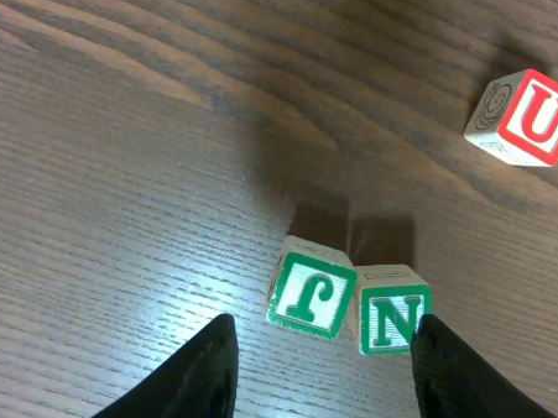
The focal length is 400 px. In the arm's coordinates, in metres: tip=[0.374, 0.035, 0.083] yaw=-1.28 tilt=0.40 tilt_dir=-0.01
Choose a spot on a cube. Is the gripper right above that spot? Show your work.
Cube: pixel (314, 277)
Where the gripper would land: (299, 271)
Gap right in the picture ≈ 0.005 m
Gap up in the picture ≈ -0.003 m
Picture right, in the arm's axes = (cos(yaw), sin(yaw)) = (cos(-1.28), sin(-1.28)) = (0.287, -0.958)
Picture up, in the arm's axes = (-sin(yaw), cos(yaw)) = (0.958, 0.287)
Move = gap right × picture right + gap up × picture up = 0.005 × (0.287, -0.958) + (-0.003) × (0.958, 0.287) = (-0.001, -0.006) m
Target = tip + move = (0.374, 0.035) + (-0.001, -0.006) = (0.373, 0.029) m
Length of the move = √((-0.001)² + (-0.006)²) = 0.006 m
Lined up (within 0.02 m)? 0.006 < 0.02, so yes
